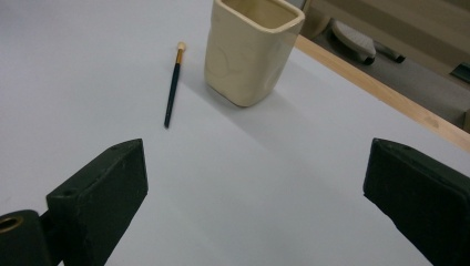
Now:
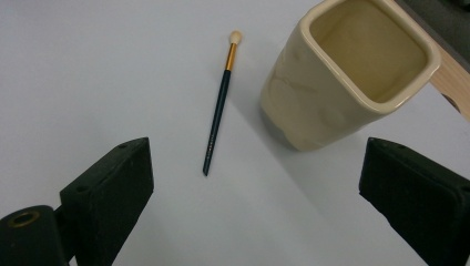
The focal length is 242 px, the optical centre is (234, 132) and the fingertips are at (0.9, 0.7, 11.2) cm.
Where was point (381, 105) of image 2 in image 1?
[275, 29]
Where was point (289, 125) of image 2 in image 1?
[228, 84]
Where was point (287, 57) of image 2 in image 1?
[213, 26]
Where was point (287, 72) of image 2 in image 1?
[214, 38]
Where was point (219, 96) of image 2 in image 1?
[173, 79]
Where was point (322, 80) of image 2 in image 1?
[235, 27]
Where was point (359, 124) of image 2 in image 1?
[268, 51]
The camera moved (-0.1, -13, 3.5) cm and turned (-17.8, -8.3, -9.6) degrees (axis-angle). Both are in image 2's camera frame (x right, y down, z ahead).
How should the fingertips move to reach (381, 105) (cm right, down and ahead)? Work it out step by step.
In image 1: (275, 29)
Lens distortion: small
Corrected for the turn = (275, 29) rotated by (17.8, 8.3, 9.6) degrees = (355, -70)
Disparity in y = -70 - 105 = -175 px
Pixels from centre = -70 - 132 = -202 px
Depth = (focal length · move down - pixels from centre · move ahead) / disparity = (242 · (-13) - (-202) · 3.5) / (-175) = (-3146 - (-707)) / (-175) = -2439 / (-175) = 13.9 cm
Right of the camera = (x - centre x) · depth / focal length = (381 - 234) · 13.9 / 242 = 8.4 cm
Down from the camera = (y - centre y) · depth / focal length = (105 - 132) · 13.9 / 242 = -1.6 cm
Offset = (right, down, depth) - fingertips = (8.4, -1.6, 13.9) - (0.9, 0.7, 11.2) = (7.5, -2.3, 2.7) cm
Would closing now pinch that exact spot? no
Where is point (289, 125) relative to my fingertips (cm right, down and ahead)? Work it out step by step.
In image 1: (228, 84)
Lens distortion: small
Corrected for the turn = (228, 84) rotated by (17.8, 8.3, 9.6) degrees = (281, 0)
Disparity in y = 0 - 125 = -125 px
Pixels from centre = 0 - 132 = -132 px
Depth = (focal length · move down - pixels from centre · move ahead) / disparity = (242 · (-13) - (-132) · 3.5) / (-125) = (-3146 - (-462)) / (-125) = -2684 / (-125) = 21.5 cm
Right of the camera = (x - centre x) · depth / focal length = (289 - 234) · 21.5 / 242 = 4.9 cm
Down from the camera = (y - centre y) · depth / focal length = (125 - 132) · 21.5 / 242 = -0.6 cm
Offset = (right, down, depth) - fingertips = (4.9, -0.6, 21.5) - (0.9, 0.7, 11.2) = (4.0, -1.3, 10.3) cm
Would closing now pinch that exact spot? no
